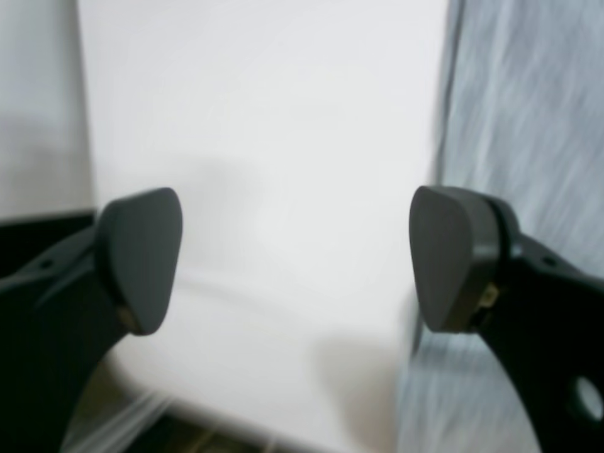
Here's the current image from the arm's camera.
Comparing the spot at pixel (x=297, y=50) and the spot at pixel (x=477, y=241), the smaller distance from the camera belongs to the spot at pixel (x=477, y=241).
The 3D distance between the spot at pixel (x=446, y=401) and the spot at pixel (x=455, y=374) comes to 2.2 cm.
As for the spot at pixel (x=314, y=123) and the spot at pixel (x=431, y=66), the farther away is the spot at pixel (x=314, y=123).
